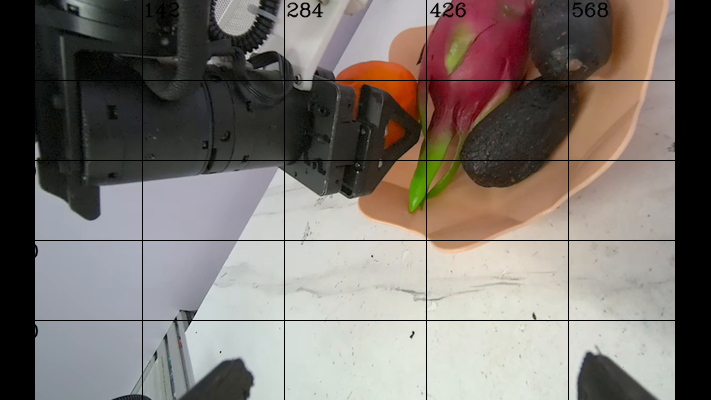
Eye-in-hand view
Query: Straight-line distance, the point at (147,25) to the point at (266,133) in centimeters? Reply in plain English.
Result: Around 7.0 cm.
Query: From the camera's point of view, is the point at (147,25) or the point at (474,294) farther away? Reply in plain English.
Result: The point at (474,294) is more distant.
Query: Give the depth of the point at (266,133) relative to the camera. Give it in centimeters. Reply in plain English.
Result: Looks like 20.2 cm.
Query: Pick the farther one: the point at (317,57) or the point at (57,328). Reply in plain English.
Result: The point at (57,328) is the farther one.
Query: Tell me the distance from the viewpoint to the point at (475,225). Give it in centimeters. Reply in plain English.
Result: Roughly 22.7 cm from the viewpoint.
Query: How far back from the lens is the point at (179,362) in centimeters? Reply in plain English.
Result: About 56.8 cm.
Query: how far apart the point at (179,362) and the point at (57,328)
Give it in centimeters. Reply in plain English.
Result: It's about 17.0 cm.
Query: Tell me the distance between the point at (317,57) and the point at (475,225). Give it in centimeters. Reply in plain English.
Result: They're about 13.9 cm apart.
